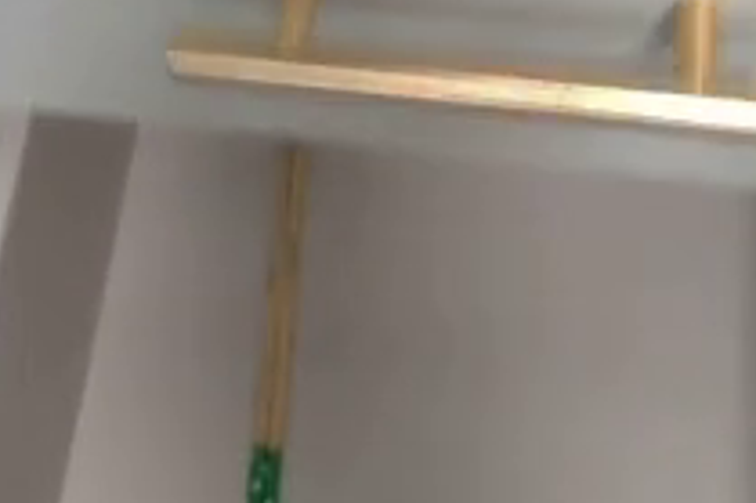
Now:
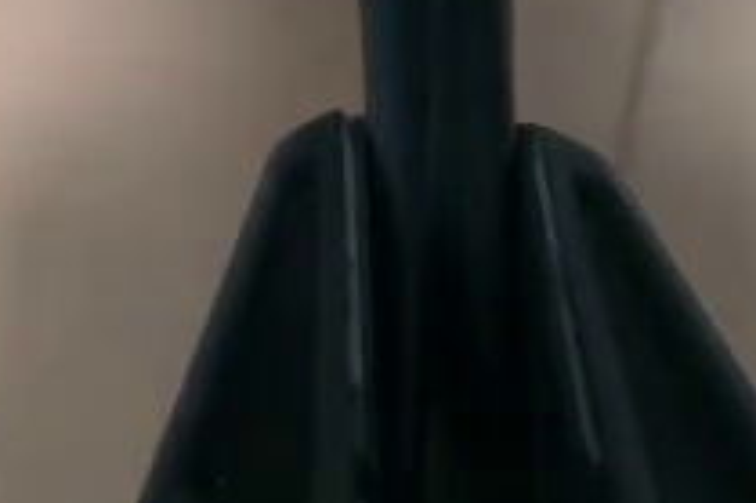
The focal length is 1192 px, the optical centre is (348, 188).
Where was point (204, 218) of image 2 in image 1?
out of view
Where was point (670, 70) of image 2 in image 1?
out of view
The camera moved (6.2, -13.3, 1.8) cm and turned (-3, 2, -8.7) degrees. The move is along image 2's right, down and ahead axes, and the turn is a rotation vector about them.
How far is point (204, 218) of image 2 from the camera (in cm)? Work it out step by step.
Match in image 1: out of view, so can't triangulate
Estimated depth: about 16.4 cm
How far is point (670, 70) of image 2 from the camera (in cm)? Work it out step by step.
Match in image 1: out of view, so can't triangulate
Estimated depth: about 18.0 cm
